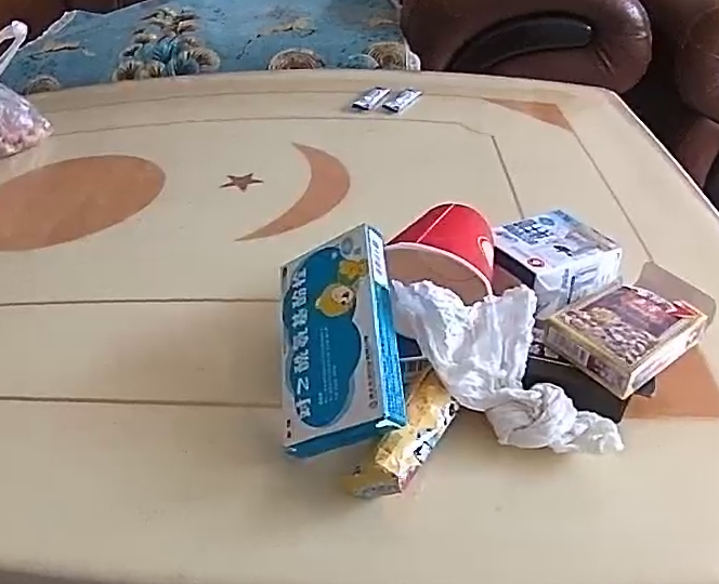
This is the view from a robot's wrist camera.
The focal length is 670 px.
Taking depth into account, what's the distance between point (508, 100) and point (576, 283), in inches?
18.7 in
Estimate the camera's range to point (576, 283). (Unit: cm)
42.4 cm
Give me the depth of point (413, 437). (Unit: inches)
12.3 in
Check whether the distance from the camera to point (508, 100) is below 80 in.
Yes
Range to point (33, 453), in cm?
33.5 cm
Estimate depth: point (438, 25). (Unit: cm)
124.9 cm
